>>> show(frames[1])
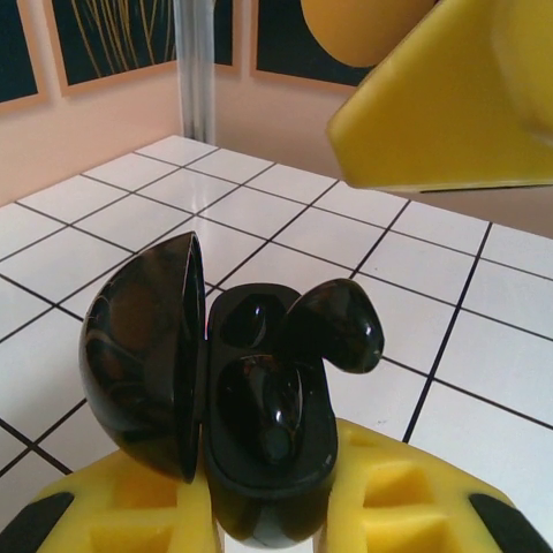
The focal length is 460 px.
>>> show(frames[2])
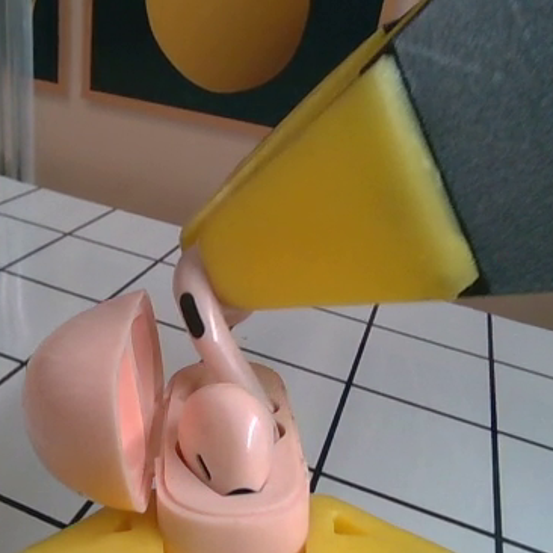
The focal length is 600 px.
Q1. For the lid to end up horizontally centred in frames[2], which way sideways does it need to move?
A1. right

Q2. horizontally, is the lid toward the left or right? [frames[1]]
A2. left

